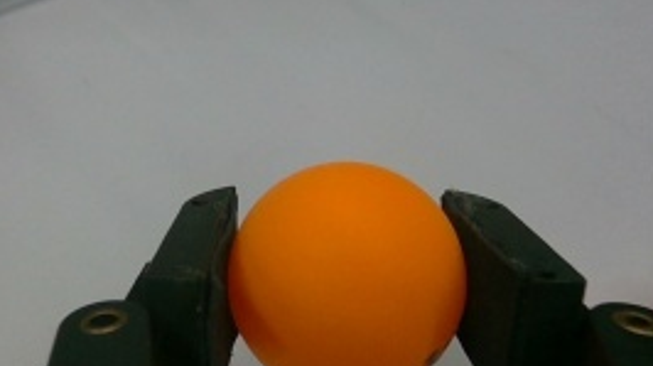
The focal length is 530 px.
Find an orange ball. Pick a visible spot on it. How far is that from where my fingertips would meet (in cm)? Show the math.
Where the fingertips would meet: pixel (338, 241), depth ≈ 11.2 cm
Orange ball: pixel (344, 261), depth ≈ 7.2 cm
Forward = object depth - fingertip depth = 7.2 - 11.2 = -4.0 cm
Right of the fingertips ≈ -0.2 cm
Down from the fingertips ≈ 0.0 cm
Straight-line distance = √(forward² + right² + down²) = √((-4.0)² + (-0.2)² + 0.0²) = 4.0 cm
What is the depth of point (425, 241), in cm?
7.6
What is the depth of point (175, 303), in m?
0.071
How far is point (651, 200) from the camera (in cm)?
19.7
